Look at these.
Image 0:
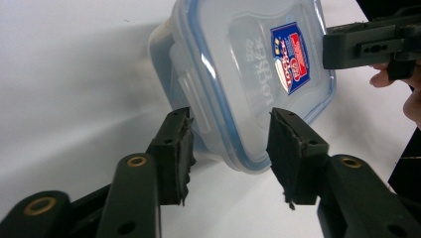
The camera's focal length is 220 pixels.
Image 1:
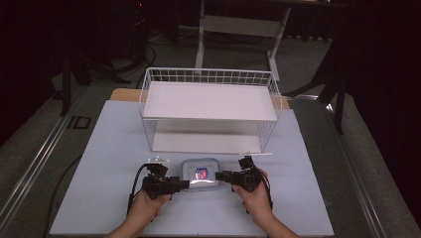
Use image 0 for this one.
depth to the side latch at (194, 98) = 3.4 in.
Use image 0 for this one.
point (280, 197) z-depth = 6.3 in.
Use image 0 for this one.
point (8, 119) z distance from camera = 3.9 in.
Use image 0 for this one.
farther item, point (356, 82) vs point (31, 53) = Point (356, 82).
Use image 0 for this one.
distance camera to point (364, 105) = 11.1 in.
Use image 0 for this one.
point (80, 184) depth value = 4.1 in.
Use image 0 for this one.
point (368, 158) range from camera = 9.5 in.
